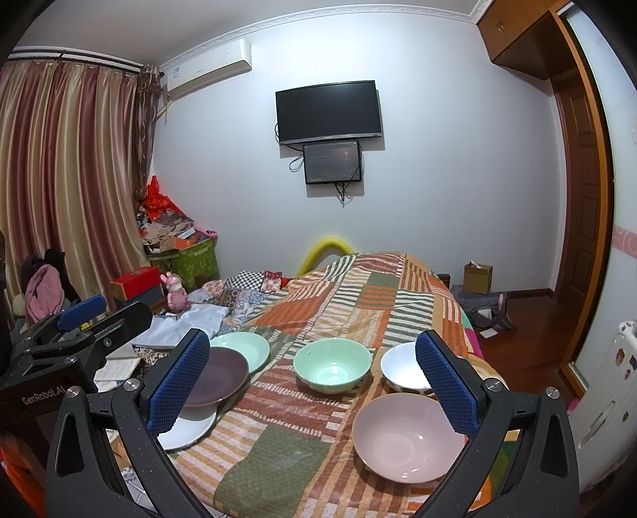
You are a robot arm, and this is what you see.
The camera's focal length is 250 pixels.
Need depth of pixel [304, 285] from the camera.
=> Roughly 927 millimeters from the viewpoint.
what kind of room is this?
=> it looks like a bedroom with a bed covered in a patchwork spread.
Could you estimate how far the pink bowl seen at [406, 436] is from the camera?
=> About 274 millimeters from the camera.
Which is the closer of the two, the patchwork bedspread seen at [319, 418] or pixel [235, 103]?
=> The patchwork bedspread seen at [319, 418], by the look of it.
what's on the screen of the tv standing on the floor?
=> the tv is wall-mounted, and its screen is dark
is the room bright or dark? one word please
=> bright
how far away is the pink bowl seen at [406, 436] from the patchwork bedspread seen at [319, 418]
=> Roughly 138 millimeters.
